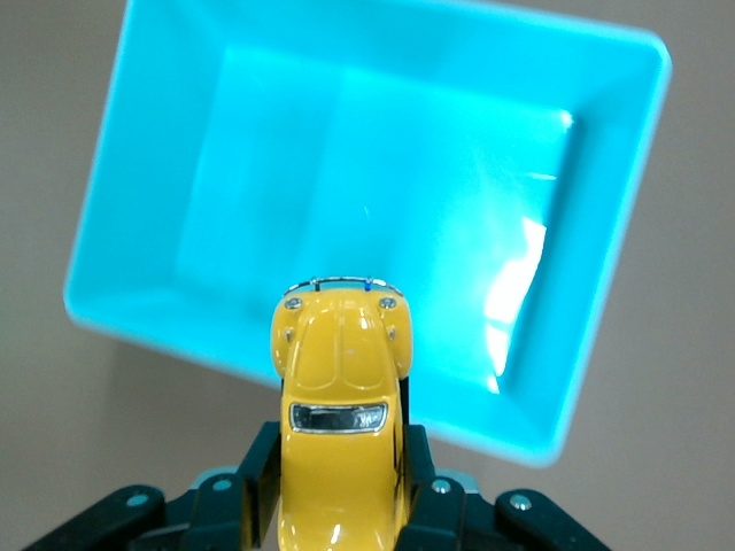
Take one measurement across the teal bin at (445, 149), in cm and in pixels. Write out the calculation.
True size ~ 32.3 cm
Edges: (107, 109), (617, 256)
Size in the image = sqrt((617 - 107)**2 + (256 - 109)**2) = 531 px
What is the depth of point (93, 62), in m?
0.390
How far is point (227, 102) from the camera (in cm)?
36.9
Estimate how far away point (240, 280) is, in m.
0.374
